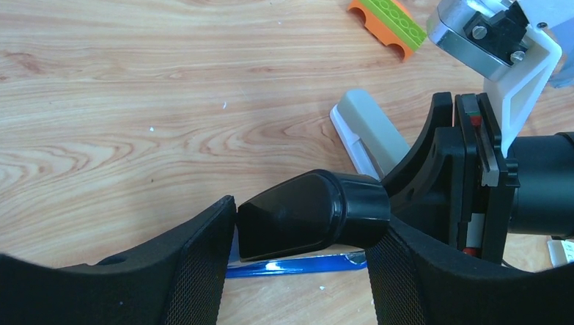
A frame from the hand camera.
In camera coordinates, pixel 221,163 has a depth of 10.3 in.
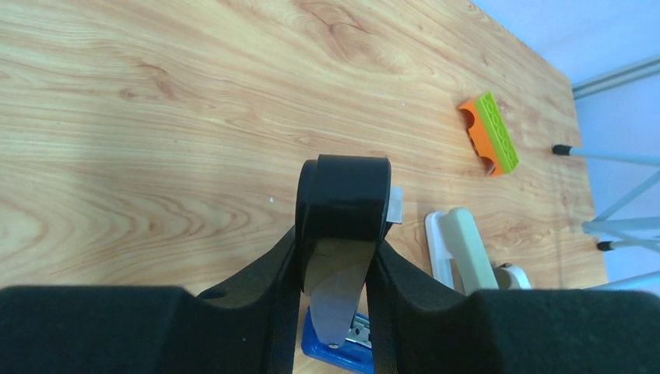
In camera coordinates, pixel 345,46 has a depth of 11.8 in.
